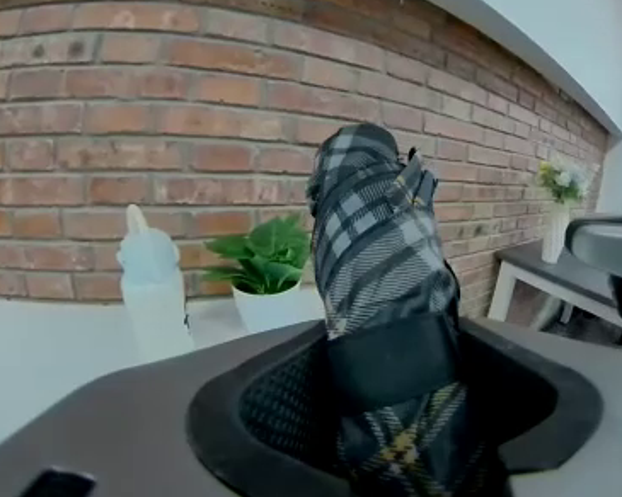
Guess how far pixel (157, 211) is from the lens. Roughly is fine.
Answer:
477mm
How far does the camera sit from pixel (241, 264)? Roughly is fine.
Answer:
410mm
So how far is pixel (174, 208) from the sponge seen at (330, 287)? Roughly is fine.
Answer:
not in view
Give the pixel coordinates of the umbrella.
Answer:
(380, 259)
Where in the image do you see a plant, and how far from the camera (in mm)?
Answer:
(261, 259), 402mm
